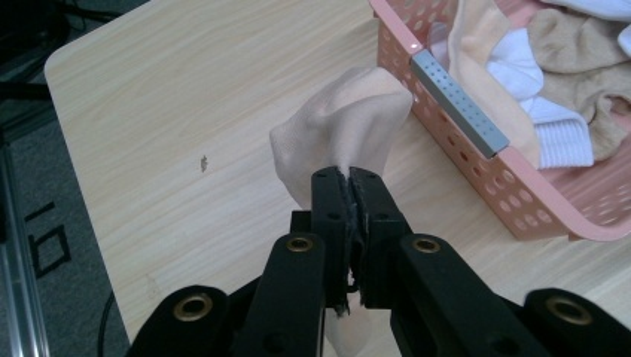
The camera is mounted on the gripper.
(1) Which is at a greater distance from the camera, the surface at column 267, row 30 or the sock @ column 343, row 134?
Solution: The surface at column 267, row 30
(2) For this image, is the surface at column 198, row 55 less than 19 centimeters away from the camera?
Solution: No
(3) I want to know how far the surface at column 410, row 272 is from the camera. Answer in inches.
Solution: 3 inches
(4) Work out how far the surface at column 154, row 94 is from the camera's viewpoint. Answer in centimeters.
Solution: 32 centimeters
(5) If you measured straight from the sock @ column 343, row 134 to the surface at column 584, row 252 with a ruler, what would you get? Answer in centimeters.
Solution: 22 centimeters
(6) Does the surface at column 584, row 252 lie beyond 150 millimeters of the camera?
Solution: Yes
